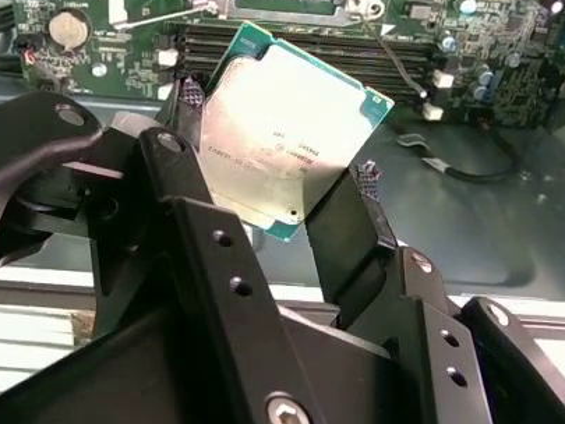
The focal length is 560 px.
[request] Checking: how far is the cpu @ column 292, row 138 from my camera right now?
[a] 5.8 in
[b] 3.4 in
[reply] a
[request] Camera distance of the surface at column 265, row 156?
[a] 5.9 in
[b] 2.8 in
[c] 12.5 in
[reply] a
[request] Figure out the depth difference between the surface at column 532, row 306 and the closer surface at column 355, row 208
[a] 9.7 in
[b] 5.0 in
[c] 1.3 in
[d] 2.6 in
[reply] d
